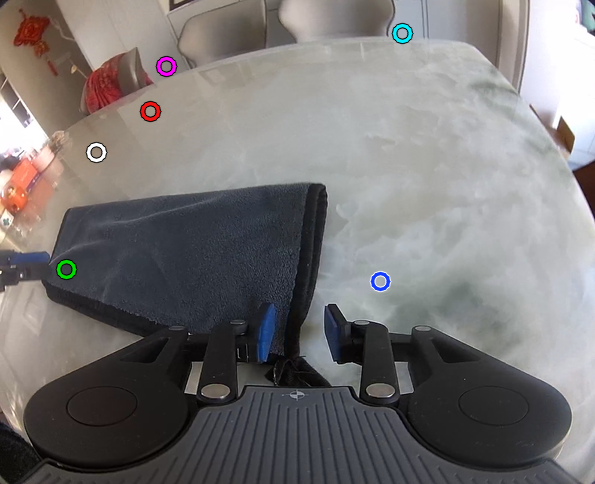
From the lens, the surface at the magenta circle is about 1.238 m away.
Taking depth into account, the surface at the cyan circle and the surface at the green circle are 1.438 m apart.
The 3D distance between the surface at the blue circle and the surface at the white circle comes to 0.616 m.
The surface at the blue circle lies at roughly 0.181 m from the camera.
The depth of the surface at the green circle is 0.252 m.
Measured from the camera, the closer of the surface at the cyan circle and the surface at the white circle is the surface at the white circle.
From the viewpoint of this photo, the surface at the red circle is 0.488 m away.
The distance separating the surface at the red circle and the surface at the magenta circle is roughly 1.163 m.
